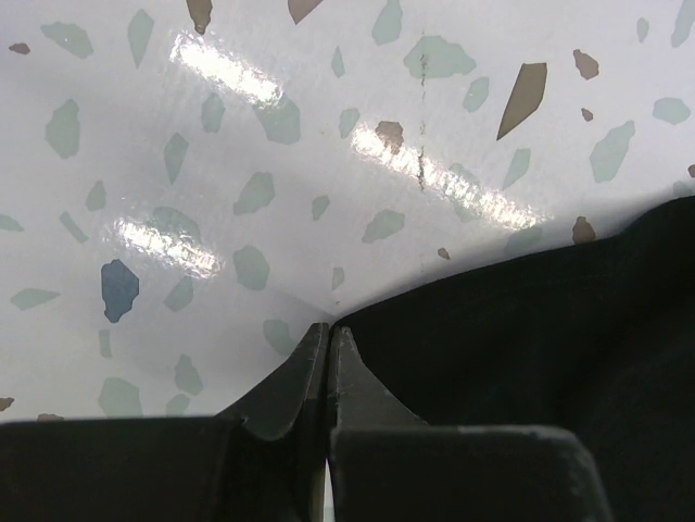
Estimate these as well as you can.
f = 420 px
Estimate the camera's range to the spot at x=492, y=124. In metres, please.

Roughly 0.140 metres.

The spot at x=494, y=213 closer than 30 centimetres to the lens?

Yes.

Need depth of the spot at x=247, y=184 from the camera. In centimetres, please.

Its depth is about 13.7 centimetres.

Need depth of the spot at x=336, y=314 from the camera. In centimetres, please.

That's 15.1 centimetres.

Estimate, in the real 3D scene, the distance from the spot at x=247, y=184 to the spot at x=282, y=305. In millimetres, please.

About 43 millimetres apart.

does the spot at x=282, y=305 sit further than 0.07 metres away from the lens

Yes.

